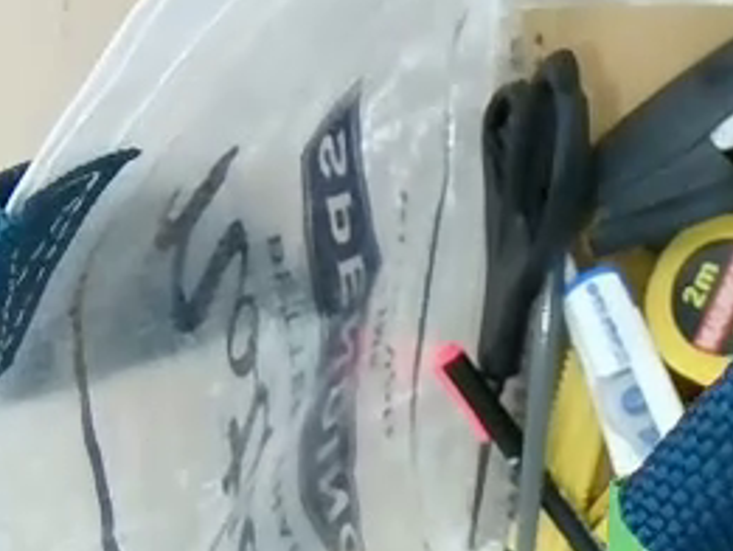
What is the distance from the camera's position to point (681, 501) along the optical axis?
91 millimetres

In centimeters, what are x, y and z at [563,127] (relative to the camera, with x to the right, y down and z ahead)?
(6.5, -5.0, 33.7)

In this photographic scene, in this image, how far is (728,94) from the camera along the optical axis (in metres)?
0.31

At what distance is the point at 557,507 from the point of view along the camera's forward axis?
1.166 ft

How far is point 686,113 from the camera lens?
315 millimetres

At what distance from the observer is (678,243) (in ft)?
1.06

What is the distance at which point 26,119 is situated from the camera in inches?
19.58

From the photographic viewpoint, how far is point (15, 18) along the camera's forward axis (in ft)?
1.62

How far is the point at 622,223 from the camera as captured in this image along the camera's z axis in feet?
1.09

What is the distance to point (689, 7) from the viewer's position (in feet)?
1.10
